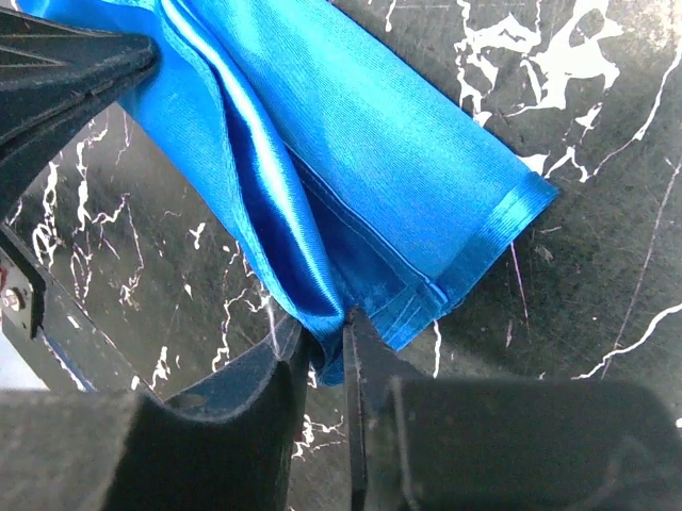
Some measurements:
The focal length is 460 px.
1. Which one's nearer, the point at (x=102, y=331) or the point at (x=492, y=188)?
The point at (x=492, y=188) is in front.
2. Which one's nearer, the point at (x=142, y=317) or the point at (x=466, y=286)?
The point at (x=466, y=286) is in front.
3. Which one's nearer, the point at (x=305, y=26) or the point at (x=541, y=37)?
The point at (x=541, y=37) is in front.
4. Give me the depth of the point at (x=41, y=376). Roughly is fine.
It's 40 centimetres away.
